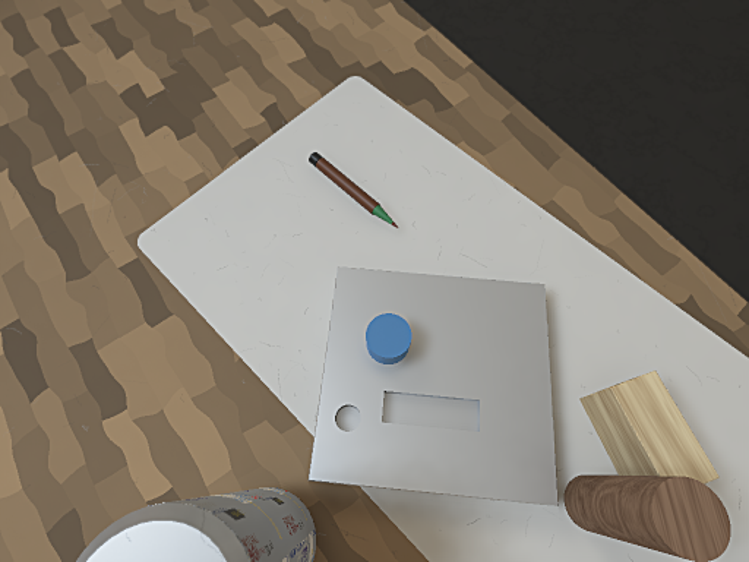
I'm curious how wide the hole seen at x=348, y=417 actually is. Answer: 1.4 cm
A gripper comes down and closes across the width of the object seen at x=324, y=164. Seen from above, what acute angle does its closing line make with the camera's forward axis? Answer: 44 deg
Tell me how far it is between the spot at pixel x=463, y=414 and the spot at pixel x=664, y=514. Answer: 10.4 cm
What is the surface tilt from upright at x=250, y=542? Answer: 0 deg
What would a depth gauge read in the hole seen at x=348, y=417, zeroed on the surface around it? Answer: 0.7 cm
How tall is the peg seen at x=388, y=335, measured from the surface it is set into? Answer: 1.7 cm
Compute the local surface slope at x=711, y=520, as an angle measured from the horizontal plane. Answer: 0 deg
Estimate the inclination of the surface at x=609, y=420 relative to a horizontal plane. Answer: 90 deg
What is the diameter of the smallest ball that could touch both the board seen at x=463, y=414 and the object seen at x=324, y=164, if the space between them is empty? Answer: 3.7 cm
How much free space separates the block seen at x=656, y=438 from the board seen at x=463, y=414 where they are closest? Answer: 2.1 cm
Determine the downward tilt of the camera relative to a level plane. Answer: 67 deg
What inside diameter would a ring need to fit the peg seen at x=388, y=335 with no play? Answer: 2.5 cm
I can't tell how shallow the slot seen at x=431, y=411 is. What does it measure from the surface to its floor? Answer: 0.6 cm
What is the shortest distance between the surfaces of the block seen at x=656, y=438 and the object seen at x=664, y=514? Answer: 0.8 cm
